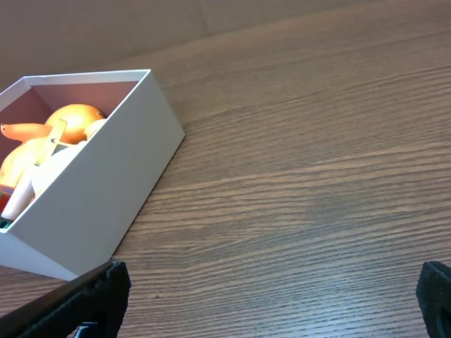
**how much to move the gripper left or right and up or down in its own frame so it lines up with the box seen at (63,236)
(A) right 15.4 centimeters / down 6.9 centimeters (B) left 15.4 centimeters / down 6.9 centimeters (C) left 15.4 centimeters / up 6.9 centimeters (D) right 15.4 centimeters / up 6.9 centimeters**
(B) left 15.4 centimeters / down 6.9 centimeters

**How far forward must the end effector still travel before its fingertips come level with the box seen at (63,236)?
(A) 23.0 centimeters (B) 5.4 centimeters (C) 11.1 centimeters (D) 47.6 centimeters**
(C) 11.1 centimeters

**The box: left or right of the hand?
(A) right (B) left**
(B) left

